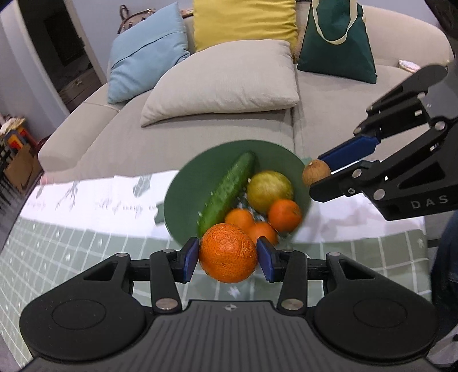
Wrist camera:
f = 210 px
**Would nudging the camera leftward bring the dark green bag located at 329,53 closer to the middle of the view?**
no

**Suppose the cucumber and the large orange located at 228,255 were shifted, keeping their distances from the camera, so it looked straight through both. Which would be in front, the large orange located at 228,255 or the cucumber?**
the large orange

**Suppose scene points in front of the lens get negative z values. Which object's z is the minimum of the two, the large orange located at 228,255 or the cucumber?**
the cucumber

